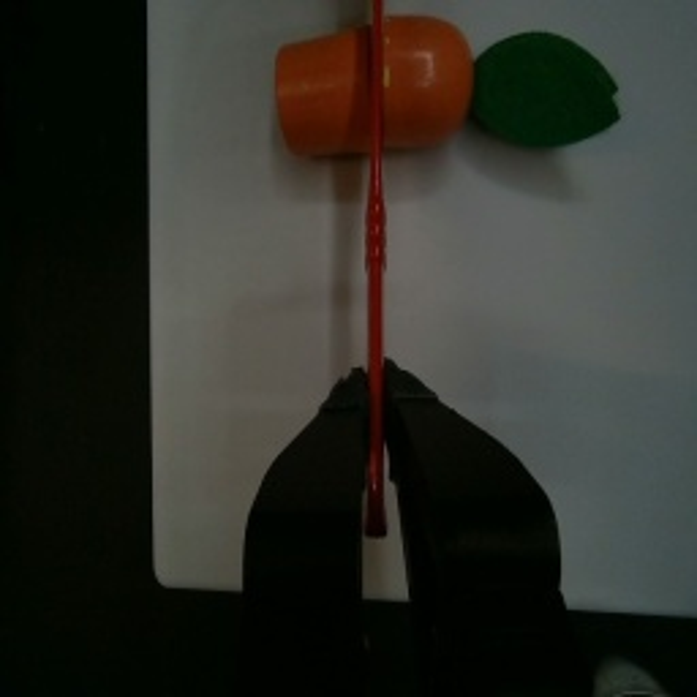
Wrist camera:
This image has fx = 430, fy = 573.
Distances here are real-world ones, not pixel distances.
Query: How far would I have to move to get from point (611, 456) to point (573, 581) in a straight line? Answer in a sentence.
Result: It's about 1.6 inches.
Query: Find the distance between point (28, 276) and point (311, 91). Tell me briefly.
Result: Around 6.6 inches.
Query: What's the straight distance from point (142, 494) over to point (584, 466)? Tell me briefly.
Result: About 7.5 inches, straight-line.
Query: Depth reading at point (28, 276)? Tell me briefly.
Result: Roughly 8.5 inches from the viewpoint.
Query: Is point (311, 91) further away from the camera than point (142, 494)? Answer yes or no.
Result: No.
Query: depth of point (611, 456)
Answer in a sentence.
Result: It's roughly 6.5 inches from the lens.
